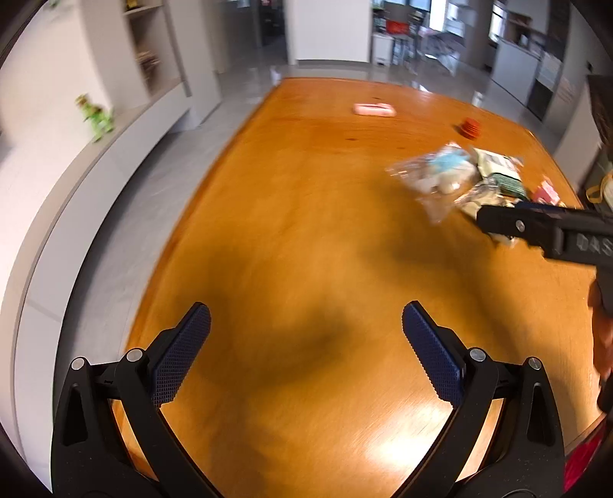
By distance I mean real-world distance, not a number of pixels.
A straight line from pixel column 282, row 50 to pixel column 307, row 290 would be 3.744 m long.
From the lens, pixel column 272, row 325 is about 0.179 m away.
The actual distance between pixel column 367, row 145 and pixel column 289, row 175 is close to 0.126 m.
